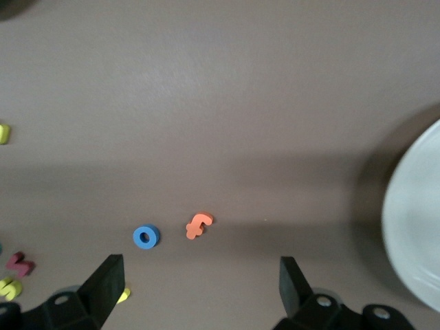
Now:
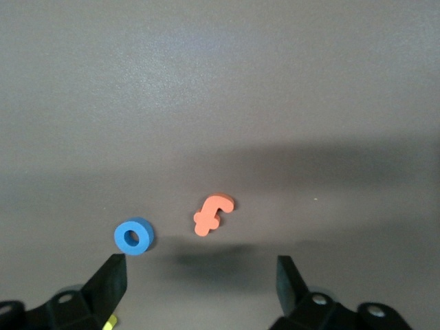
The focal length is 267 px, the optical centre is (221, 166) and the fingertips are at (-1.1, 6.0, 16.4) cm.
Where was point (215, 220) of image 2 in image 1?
[200, 229]
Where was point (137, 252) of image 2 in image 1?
[148, 247]
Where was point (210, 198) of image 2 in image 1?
[197, 215]
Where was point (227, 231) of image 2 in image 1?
[208, 237]
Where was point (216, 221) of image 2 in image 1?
[200, 230]
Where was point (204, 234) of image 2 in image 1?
[192, 238]
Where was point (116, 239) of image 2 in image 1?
[134, 238]
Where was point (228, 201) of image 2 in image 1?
[208, 218]
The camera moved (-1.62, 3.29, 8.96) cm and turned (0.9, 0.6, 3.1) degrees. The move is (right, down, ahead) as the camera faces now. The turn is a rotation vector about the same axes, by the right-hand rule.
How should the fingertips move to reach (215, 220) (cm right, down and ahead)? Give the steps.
Same point in image 1: (200, 229)
Lens distortion: small
With the camera's turn undone = (200, 229) rotated by (-0.9, -0.6, -3.1) degrees = (201, 235)
Disparity in y = 235 - 220 = 15 px
Pixels from centre = 235 - 166 = 69 px
Depth = (focal length · move down - pixels from centre · move ahead) / disparity = (267 · 3.29 - 69 · 8.96) / 15 = (878.43 - 618.24) / 15 = 260.19 / 15 = 17.3 cm
Right of the camera = (x - centre x) · depth / focal length = (215 - 221) · 17.3 / 267 = -0.4 cm
Down from the camera = (y - centre y) · depth / focal length = (220 - 166) · 17.3 / 267 = 3.5 cm
Offset = (right, down, depth) - fingertips = (-0.4, 3.5, 17.3) - (-1.1, 6.0, 16.4) = (0.7, -2.5, 0.9) cm
Would the fingertips close on that exact spot? no
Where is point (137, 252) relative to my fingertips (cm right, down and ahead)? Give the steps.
Same point in image 1: (148, 247)
Lens distortion: small
With the camera's turn undone = (148, 247) rotated by (-0.9, -0.6, -3.1) degrees = (149, 256)
Disparity in x = 149 - 137 = 12 px
Pixels from centre = 149 - 221 = -72 px
Depth = (focal length · move right - pixels from centre · move ahead) / disparity = (267 · (-1.62) - (-72) · 8.96) / 12 = (-432.54 - (-645.12)) / 12 = 212.58 / 12 = 17.7 cm
Right of the camera = (x - centre x) · depth / focal length = (137 - 221) · 17.7 / 267 = -5.6 cm
Down from the camera = (y - centre y) · depth / focal length = (252 - 166) · 17.7 / 267 = 5.7 cm
Offset = (right, down, depth) - fingertips = (-5.6, 5.7, 17.7) - (-1.1, 6.0, 16.4) = (-4.5, -0.3, 1.3) cm
Would the fingertips close on that exact spot? maybe
